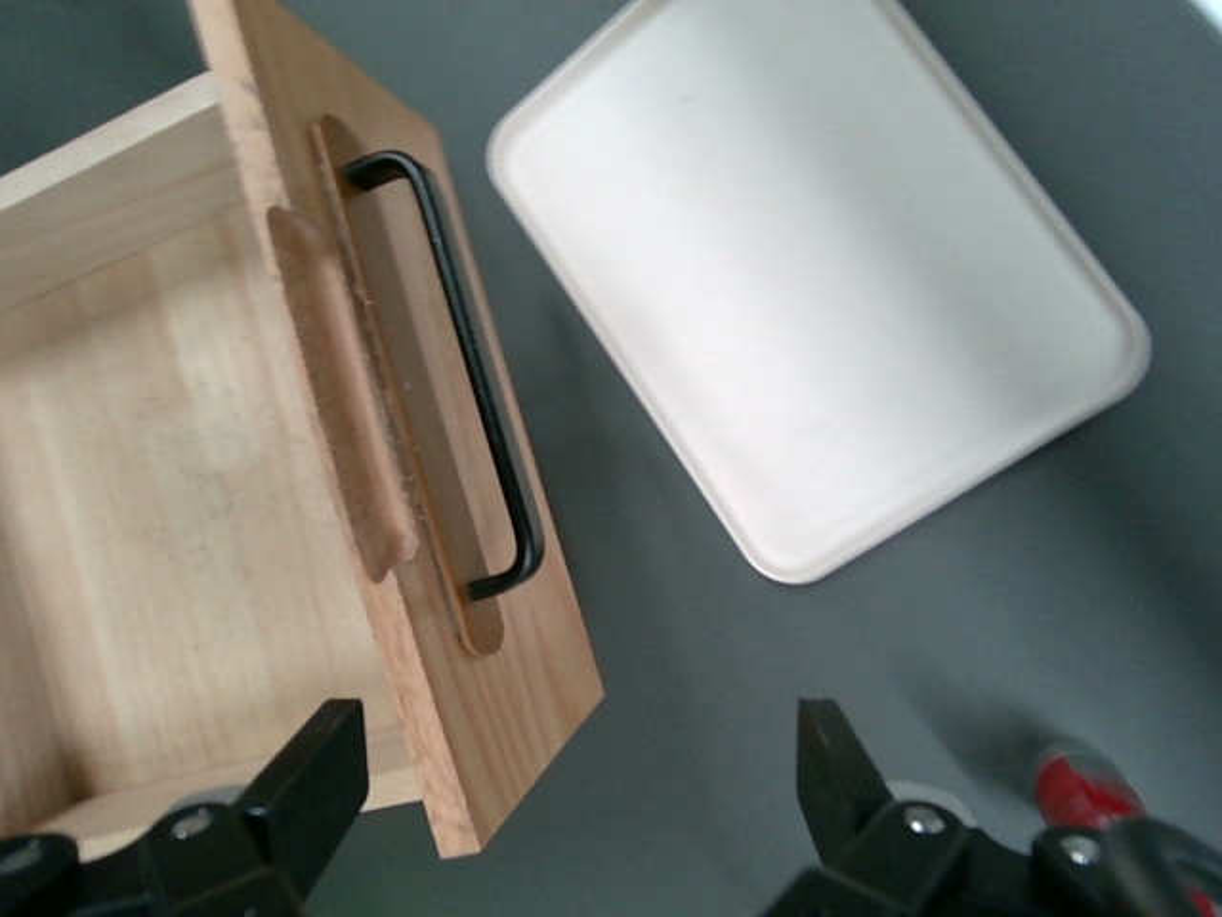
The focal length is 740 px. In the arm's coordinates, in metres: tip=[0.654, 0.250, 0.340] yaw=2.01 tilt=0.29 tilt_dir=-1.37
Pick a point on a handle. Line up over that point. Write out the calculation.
Handle: at (384, 167)
Going straight down, the gripper lands at: (758, 506)
Gap right in the picture ≈ -0.104 m
Gap up in the picture ≈ 0.155 m
Picture right, in the arm's axes = (cos(yaw), sin(yaw)) = (cos(2.01), sin(2.01)) = (-0.425, 0.905)
Picture up, in the arm's axes = (-sin(yaw), cos(yaw)) = (-0.905, -0.425)
Move = gap right × picture right + gap up × picture up = -0.104 × (-0.425, 0.905) + 0.155 × (-0.905, -0.425) = (-0.096, -0.160) m
Goal = tip + move = (0.654, 0.250) + (-0.096, -0.160) = (0.558, 0.090) m
Distance to move = √((-0.096)² + (-0.160)²) = 0.187 m
Lined up to begin with (within 0.02 m)? 0.187 ≥ 0.02, so no
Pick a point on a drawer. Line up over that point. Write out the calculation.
Drawer: at (264, 516)
Going straight down, the gripper lands at: (758, 506)
Gap right in the picture ≈ -0.216 m
Gap up in the picture ≈ 0.016 m
Picture right, in the arm's axes = (cos(yaw), sin(yaw)) = (cos(2.01), sin(2.01)) = (-0.425, 0.905)
Picture up, in the arm's axes = (-sin(yaw), cos(yaw)) = (-0.905, -0.425)
Move = gap right × picture right + gap up × picture up = -0.216 × (-0.425, 0.905) + 0.016 × (-0.905, -0.425) = (0.077, -0.202) m
Goal = tip + move = (0.654, 0.250) + (0.077, -0.202) = (0.731, 0.048) m
Distance to move = √(0.077² + (-0.202)²) = 0.216 m
Lined up to begin with (within 0.02 m)? 0.216 ≥ 0.02, so no
